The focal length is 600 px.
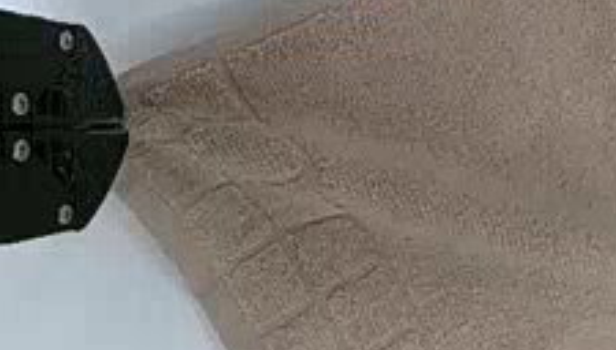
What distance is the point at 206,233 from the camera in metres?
0.234

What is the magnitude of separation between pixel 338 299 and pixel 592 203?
113mm

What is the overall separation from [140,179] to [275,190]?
5.1 cm

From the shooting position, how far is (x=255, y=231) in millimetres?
233

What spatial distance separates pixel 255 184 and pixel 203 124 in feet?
0.099

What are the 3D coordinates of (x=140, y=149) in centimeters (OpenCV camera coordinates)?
(-6.2, -1.0, 22.3)

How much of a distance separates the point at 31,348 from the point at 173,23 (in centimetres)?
13.3

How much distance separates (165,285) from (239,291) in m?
0.028

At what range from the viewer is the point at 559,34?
9.17 inches

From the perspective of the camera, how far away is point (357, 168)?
231mm

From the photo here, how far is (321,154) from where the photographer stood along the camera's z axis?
228mm

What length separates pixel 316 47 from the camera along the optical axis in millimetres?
222

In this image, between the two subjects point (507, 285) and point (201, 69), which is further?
point (507, 285)

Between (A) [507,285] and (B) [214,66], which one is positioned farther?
(A) [507,285]

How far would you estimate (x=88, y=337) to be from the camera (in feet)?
0.760

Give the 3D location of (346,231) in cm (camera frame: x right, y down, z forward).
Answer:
(1.5, 2.2, 23.5)

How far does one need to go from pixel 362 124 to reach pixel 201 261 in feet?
0.267

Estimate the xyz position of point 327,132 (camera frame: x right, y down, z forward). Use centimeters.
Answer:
(0.7, -1.7, 22.8)

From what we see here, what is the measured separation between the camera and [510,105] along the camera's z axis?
0.773 feet

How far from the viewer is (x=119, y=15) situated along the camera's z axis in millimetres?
213
